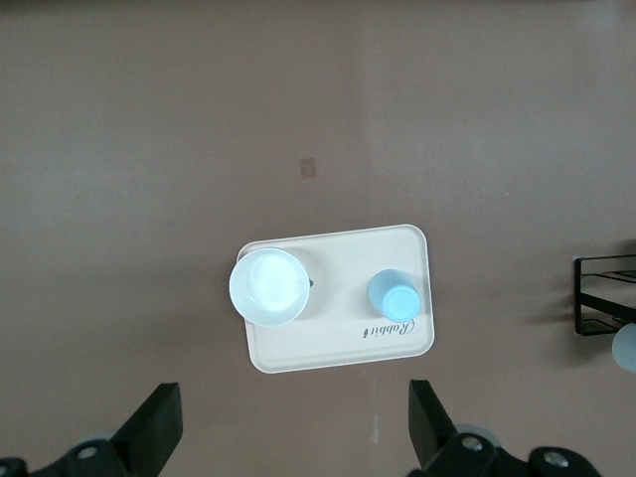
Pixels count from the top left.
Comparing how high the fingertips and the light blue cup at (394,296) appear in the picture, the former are lower.
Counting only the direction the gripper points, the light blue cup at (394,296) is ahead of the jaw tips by 37.7 centimetres.
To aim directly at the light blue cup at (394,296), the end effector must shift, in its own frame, down.
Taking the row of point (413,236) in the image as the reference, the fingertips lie below it.
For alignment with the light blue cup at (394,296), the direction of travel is right.
